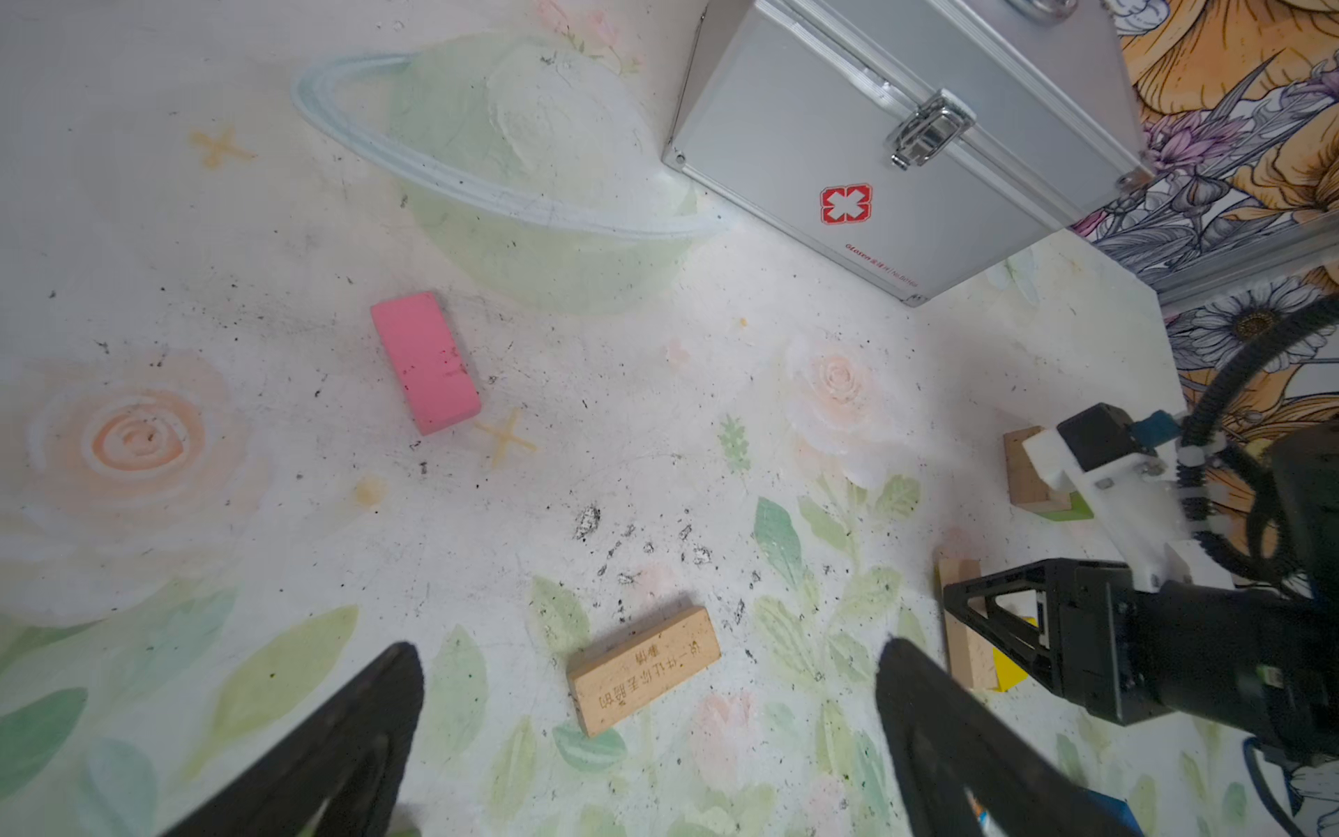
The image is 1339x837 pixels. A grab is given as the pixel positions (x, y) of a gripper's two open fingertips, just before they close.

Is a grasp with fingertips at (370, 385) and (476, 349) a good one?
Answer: Yes

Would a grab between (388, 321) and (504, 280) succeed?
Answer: No

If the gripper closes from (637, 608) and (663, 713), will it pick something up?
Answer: Yes

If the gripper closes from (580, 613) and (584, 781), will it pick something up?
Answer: Yes

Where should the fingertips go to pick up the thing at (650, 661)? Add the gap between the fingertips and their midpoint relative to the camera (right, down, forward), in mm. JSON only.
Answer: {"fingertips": [[628, 612], [658, 716]], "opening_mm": 49, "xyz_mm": [-5, 122, 237]}

